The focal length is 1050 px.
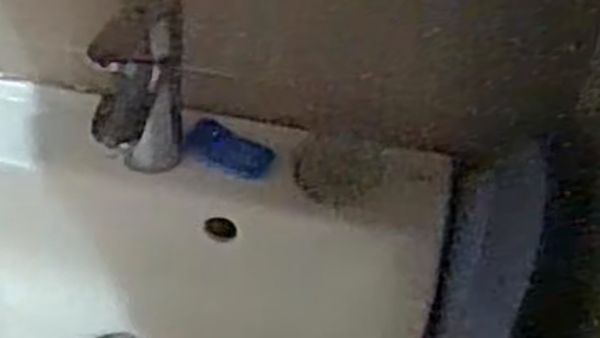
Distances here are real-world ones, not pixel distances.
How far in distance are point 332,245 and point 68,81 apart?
0.276 metres

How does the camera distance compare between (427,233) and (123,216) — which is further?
(123,216)

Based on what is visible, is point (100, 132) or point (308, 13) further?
point (308, 13)

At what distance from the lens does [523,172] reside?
2.310 feet

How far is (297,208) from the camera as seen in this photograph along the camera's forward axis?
0.841 metres

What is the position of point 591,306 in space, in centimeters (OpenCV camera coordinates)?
(16.4, 7.8, 60.7)

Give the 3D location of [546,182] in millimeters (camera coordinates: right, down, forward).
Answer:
(156, 8, 678)

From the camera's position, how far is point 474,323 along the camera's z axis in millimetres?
724

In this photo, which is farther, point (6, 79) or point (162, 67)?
point (6, 79)

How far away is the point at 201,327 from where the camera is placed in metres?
0.825

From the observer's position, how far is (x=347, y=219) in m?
0.823

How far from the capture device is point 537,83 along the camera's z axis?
70.0 centimetres

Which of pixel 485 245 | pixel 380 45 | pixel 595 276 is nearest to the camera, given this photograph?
pixel 595 276

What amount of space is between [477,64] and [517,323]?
0.186 meters

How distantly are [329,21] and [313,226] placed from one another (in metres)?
0.162

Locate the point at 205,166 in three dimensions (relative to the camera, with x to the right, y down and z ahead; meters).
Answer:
(-0.078, -0.002, 0.860)

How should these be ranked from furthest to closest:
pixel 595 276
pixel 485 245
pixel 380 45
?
pixel 380 45 → pixel 485 245 → pixel 595 276

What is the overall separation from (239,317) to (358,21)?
249 millimetres

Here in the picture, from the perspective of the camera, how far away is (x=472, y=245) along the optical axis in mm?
747

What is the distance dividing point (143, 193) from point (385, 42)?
237mm

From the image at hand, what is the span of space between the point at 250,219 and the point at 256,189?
2.7cm

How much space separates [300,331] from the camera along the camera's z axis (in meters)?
0.812

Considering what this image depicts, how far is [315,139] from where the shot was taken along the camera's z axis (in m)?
0.843
